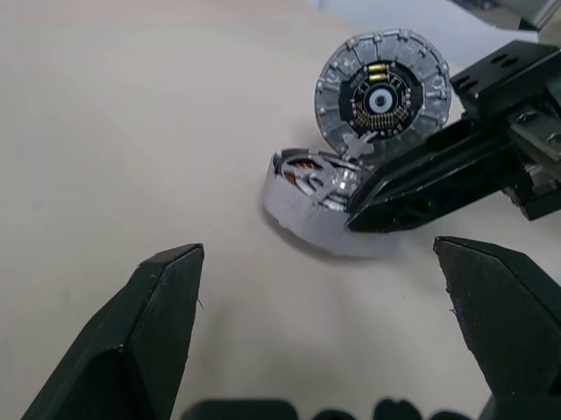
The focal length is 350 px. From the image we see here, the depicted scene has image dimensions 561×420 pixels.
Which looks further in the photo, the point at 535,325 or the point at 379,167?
the point at 379,167

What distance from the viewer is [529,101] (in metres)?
0.123

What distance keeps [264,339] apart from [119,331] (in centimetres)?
9.4

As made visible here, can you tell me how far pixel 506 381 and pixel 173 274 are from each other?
0.076 meters

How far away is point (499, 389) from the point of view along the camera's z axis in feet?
0.247

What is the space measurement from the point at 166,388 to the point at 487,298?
7.4 centimetres

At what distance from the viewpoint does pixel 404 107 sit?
0.188 metres

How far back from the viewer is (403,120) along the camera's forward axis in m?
0.190

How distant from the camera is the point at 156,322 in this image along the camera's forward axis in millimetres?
69

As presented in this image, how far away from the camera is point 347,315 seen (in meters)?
0.165

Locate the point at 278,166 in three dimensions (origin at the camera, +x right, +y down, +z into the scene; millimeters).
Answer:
(-2, -25, 184)

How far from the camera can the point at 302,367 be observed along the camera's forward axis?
14.2 cm

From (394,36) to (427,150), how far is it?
70 mm

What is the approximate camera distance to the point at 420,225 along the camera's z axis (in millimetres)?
150

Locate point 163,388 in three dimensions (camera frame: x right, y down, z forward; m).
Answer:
(-0.024, 0.036, 0.071)

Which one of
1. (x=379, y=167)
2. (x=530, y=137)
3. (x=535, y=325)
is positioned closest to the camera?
(x=535, y=325)

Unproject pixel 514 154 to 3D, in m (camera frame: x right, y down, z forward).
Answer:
(0.089, -0.023, 0.131)

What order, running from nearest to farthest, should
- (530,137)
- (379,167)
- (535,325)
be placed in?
(535,325), (530,137), (379,167)

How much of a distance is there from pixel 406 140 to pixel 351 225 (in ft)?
0.213

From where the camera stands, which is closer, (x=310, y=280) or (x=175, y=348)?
(x=175, y=348)

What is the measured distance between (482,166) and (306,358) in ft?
0.344

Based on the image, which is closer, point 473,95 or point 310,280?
point 473,95

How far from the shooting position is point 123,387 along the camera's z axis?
2.41 inches
